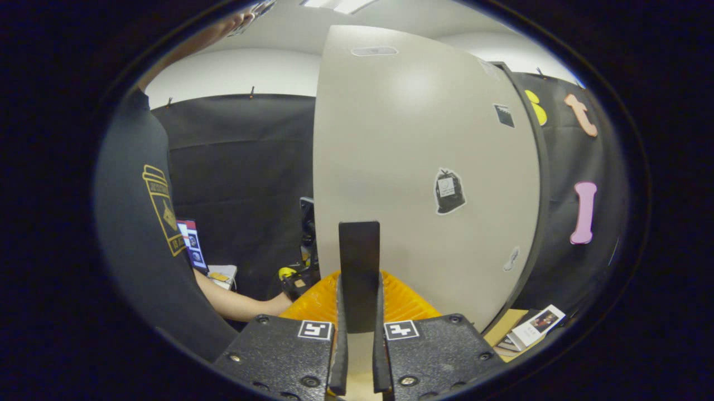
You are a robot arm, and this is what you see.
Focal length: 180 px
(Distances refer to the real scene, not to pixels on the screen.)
| straight-line distance point <222, 190> to point <252, 287> | 29.7 inches. |
| Distance (point <212, 267>, point <204, 201>) | 18.7 inches. |
| point <252, 287> z-depth | 36.2 inches. |
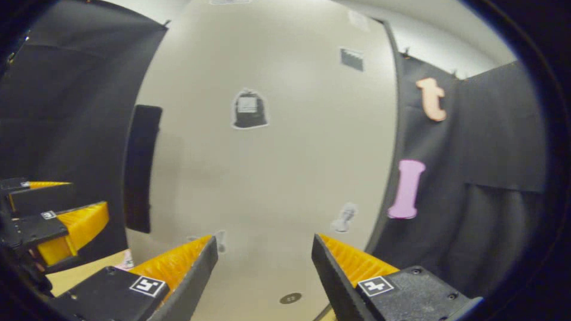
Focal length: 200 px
| straight-line distance point <173, 289> to point <298, 150> | 7.6 inches. |
| Distance (point <338, 90>, point <198, 265>) | 10.1 inches. |
| point <173, 289> z-depth | 2.4 inches. |
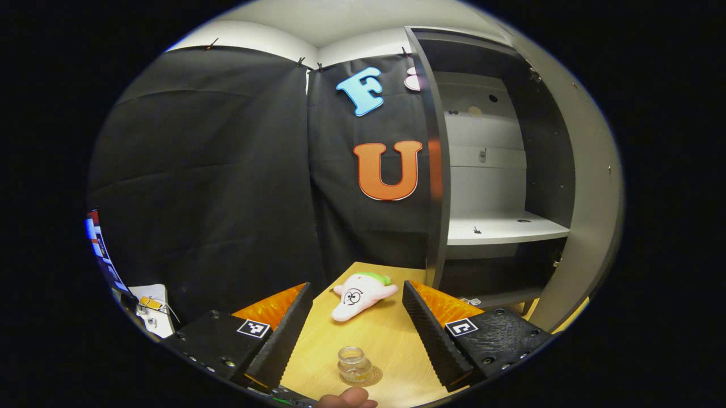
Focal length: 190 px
| straight-line distance point <308, 175> to point <464, 220> | 27.3 inches. |
| Distance (point <277, 218>, point <487, 135>) | 35.2 inches. |
| point <277, 218> z-depth | 28.7 inches. |
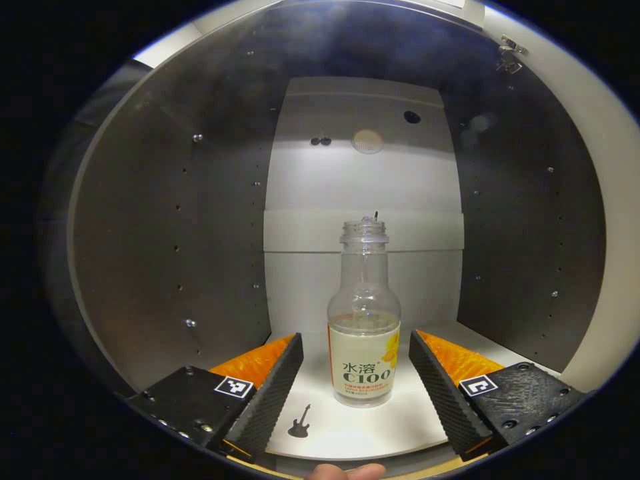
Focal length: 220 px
| straight-line distance point <464, 368> to point <191, 238> | 8.1 inches. |
| Distance (point <413, 204>, point <424, 219>) | 1.3 inches. |
| point <210, 335> z-depth | 6.2 inches. |
